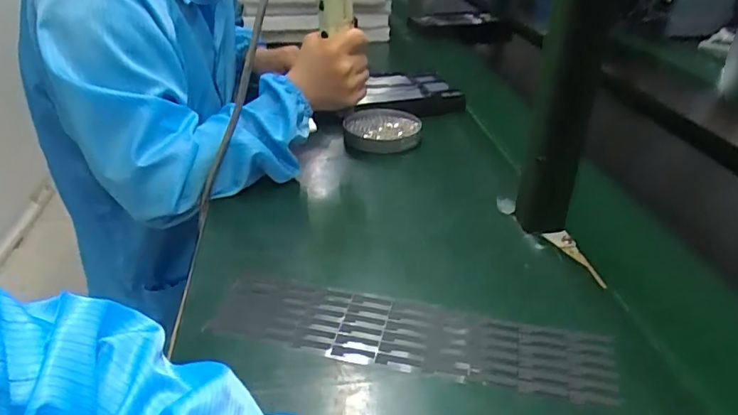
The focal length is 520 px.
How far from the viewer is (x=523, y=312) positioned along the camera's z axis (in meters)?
0.456

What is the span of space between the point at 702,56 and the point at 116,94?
4.198ft

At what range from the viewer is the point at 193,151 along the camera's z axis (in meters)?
0.610

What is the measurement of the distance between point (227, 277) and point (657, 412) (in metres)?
0.374

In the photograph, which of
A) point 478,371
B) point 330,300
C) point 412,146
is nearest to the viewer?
point 478,371

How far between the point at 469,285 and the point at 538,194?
0.134 m

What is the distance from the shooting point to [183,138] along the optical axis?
605mm

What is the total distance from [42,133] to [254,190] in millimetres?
325

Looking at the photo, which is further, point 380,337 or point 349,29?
point 349,29

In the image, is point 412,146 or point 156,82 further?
point 412,146

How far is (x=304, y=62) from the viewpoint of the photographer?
853 millimetres

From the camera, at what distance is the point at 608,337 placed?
1.413 feet

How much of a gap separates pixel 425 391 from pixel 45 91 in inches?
22.24

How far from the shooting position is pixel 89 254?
78.8 cm

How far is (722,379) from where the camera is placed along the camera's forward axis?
15.34 inches

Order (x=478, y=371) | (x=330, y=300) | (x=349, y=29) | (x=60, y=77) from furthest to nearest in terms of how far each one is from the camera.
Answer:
(x=349, y=29), (x=60, y=77), (x=330, y=300), (x=478, y=371)

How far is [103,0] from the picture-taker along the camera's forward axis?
1.921ft

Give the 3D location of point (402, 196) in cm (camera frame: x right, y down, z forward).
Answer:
(4.1, -1.4, 64.5)

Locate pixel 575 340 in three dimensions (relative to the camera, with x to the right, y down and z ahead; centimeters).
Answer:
(17.0, 10.9, 42.8)

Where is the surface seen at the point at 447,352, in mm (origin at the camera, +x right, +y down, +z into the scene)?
(64, 118, 423)

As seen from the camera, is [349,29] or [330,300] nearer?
[330,300]

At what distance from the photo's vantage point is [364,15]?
4.325 feet

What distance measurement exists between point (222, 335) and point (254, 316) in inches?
1.23
